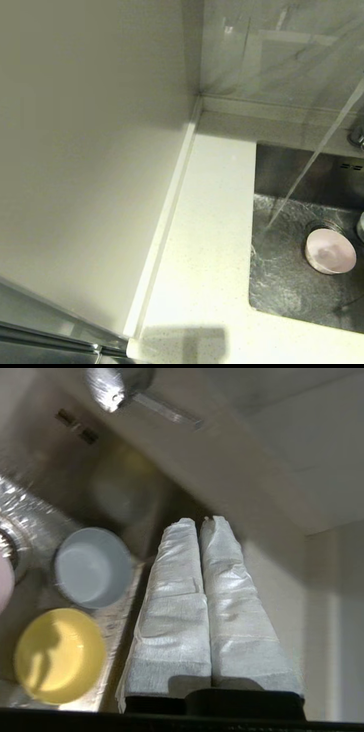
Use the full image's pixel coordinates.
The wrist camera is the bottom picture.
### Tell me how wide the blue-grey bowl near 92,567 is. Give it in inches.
~5.0 in.

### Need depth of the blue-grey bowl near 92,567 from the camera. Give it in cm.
~54.0 cm.

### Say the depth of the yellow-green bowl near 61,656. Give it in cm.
~46.7 cm.

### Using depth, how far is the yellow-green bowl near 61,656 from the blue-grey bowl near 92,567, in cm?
~14.6 cm.

